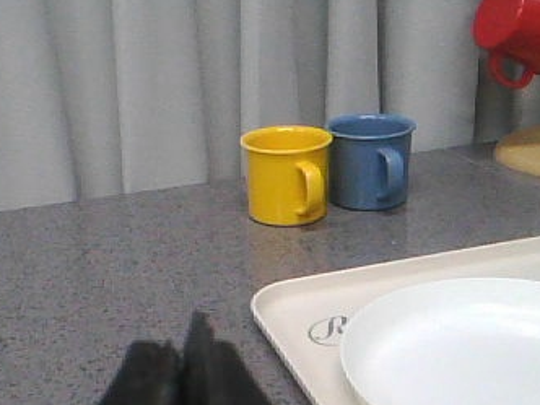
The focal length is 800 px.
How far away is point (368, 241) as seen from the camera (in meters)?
0.64

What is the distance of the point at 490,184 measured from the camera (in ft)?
2.46

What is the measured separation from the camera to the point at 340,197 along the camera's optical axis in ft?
2.32

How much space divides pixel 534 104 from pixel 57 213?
509 mm

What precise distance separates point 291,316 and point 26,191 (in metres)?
0.33

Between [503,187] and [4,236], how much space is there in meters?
0.45

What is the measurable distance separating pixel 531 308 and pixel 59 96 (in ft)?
1.44

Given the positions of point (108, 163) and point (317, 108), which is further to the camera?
point (317, 108)

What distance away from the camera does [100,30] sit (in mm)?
714

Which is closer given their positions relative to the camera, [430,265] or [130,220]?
[430,265]

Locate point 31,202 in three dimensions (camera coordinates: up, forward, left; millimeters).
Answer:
(0, 733, 224)

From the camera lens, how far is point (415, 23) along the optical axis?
79.9cm

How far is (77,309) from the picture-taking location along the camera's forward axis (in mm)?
539

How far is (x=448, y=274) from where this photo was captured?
1.876 feet

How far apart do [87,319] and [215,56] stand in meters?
0.33

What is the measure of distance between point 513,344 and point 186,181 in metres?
0.39

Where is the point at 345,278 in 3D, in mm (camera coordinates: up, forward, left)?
(-53, 556, -52)

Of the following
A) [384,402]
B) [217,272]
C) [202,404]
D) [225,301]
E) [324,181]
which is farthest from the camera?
[324,181]

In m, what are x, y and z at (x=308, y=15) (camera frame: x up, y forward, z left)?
(0.178, 0.775, -0.036)

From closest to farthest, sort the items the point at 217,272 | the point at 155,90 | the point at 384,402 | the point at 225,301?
the point at 384,402 → the point at 225,301 → the point at 217,272 → the point at 155,90

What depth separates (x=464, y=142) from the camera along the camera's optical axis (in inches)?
33.93

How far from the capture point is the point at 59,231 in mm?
680

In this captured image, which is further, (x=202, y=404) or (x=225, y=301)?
(x=225, y=301)
